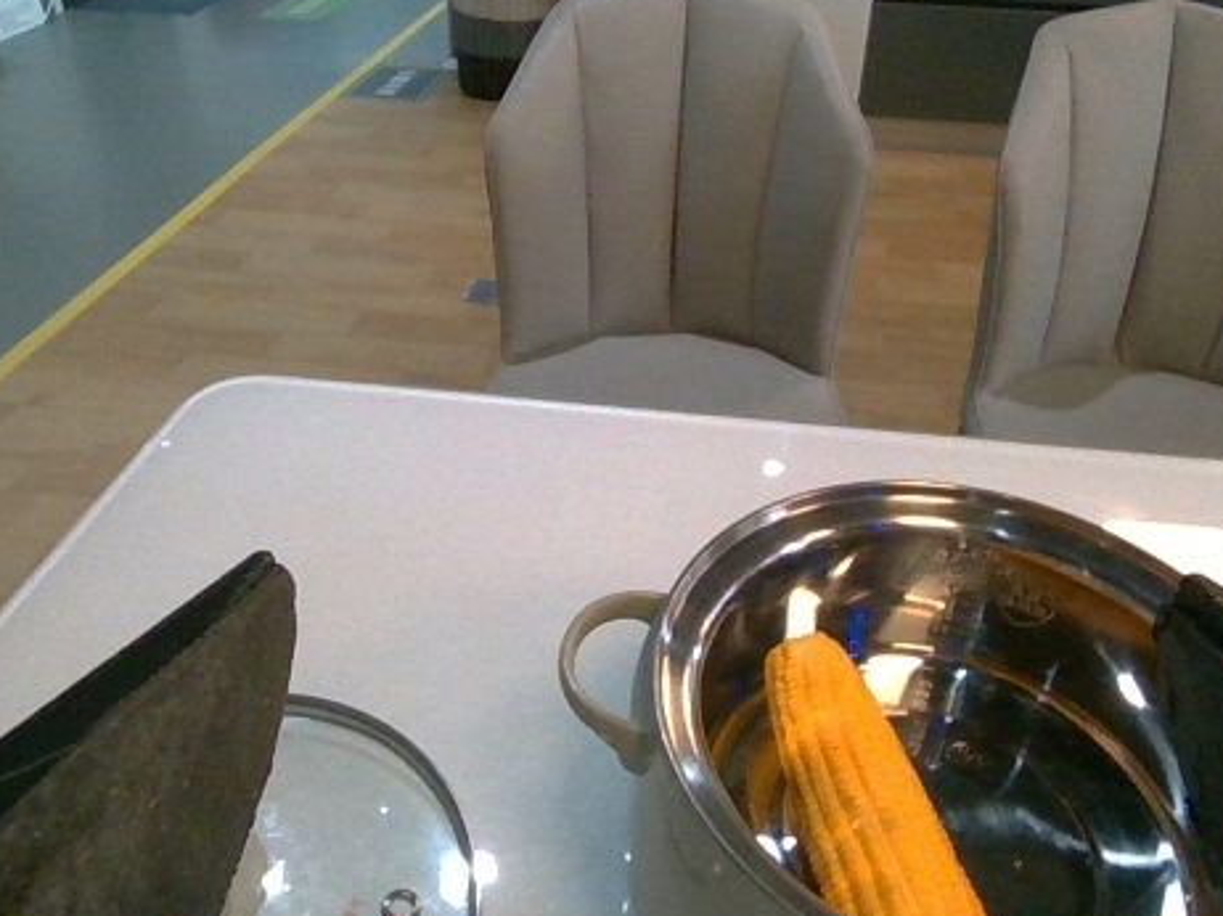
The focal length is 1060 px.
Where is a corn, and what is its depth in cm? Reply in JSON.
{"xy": [877, 845], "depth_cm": 36.7}
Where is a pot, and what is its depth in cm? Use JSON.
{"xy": [994, 615], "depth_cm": 46.6}
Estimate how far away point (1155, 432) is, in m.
1.307
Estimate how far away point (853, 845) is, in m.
0.370
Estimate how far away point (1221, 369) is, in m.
1.392
